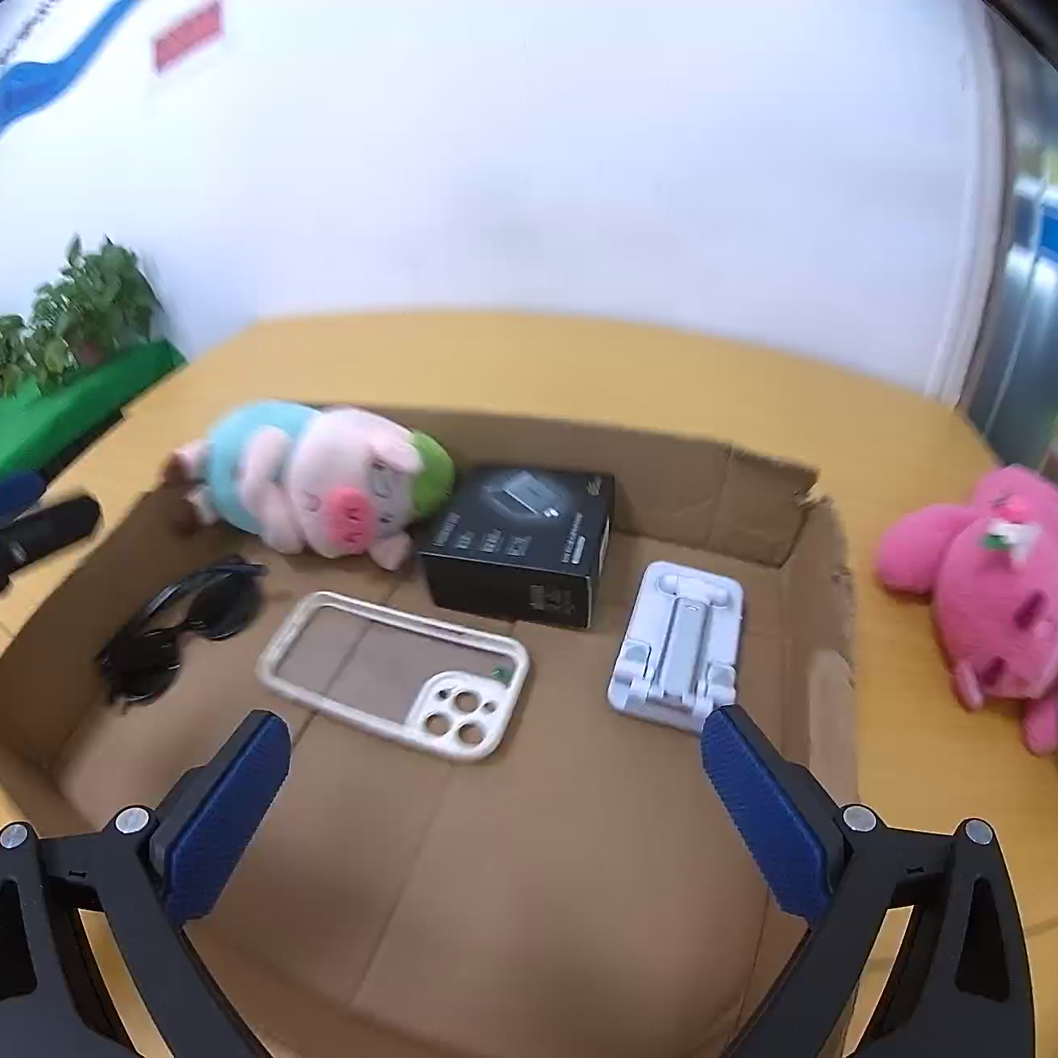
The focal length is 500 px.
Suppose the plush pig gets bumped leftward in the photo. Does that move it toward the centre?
No
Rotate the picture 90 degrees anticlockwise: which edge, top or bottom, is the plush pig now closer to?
Bottom
